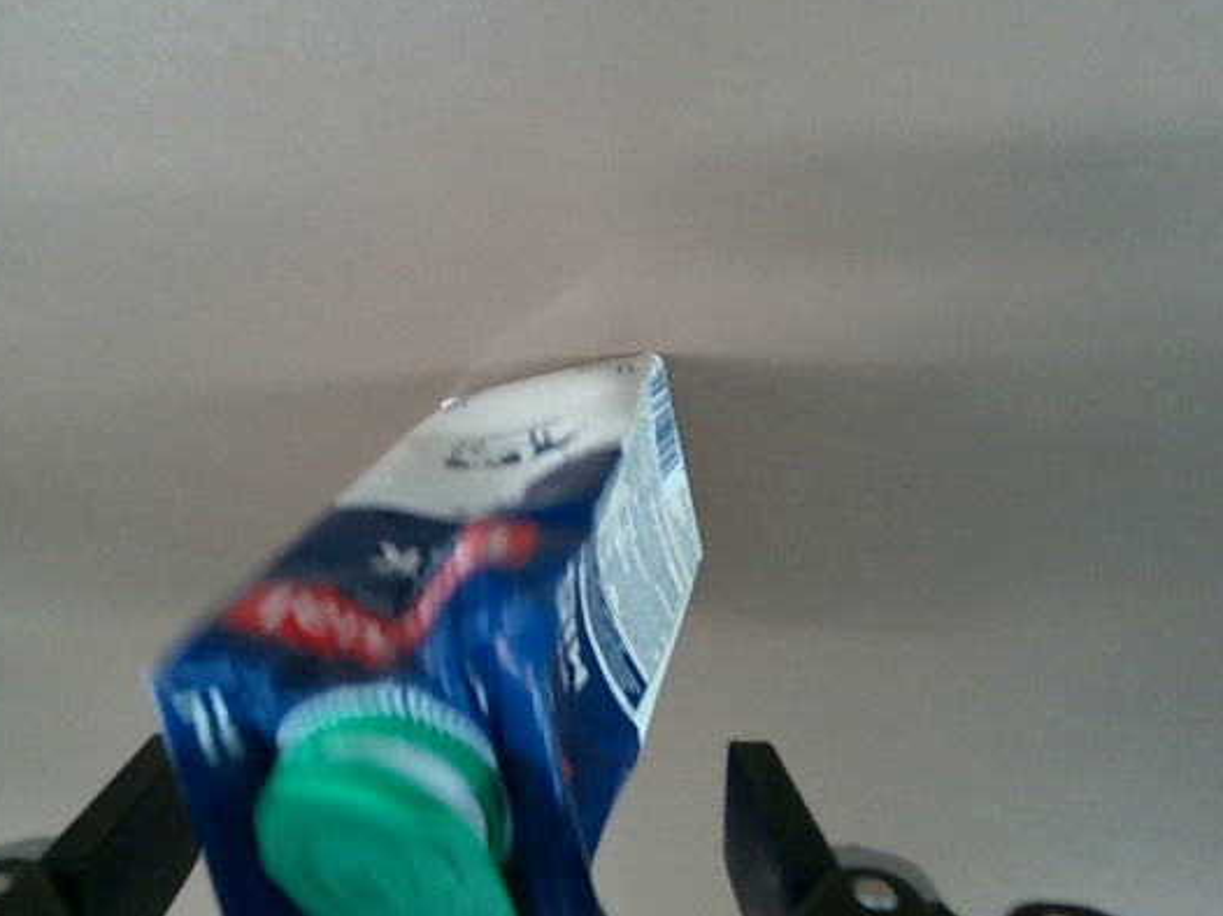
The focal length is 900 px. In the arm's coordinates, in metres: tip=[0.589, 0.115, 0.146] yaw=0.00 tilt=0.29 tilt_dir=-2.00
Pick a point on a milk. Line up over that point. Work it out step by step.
Milk: pixel (477, 666)
Where the gripper would land: (472, 763)
Error right in the picture ≈ 0.004 m
Error up in the picture ≈ 0.031 m
Picture right, in the arm's axes = (cos(yaw), sin(yaw)) = (cos(0.00), sin(0.00)) = (1.000, 0.000)
Picture up, in the arm's axes = (-sin(yaw), cos(yaw)) = (0.000, 1.000)
Move = error right × picture right + error up × picture up = 0.004 × (1.000, 0.000) + 0.031 × (0.000, 1.000) = (0.004, 0.031) m
New position = tip + move = (0.589, 0.115) + (0.004, 0.031) = (0.593, 0.146) m
Distance to move = √(0.004² + 0.031²) = 0.031 m
Lined up already (within 0.02 m)? 0.031 ≥ 0.02, so no
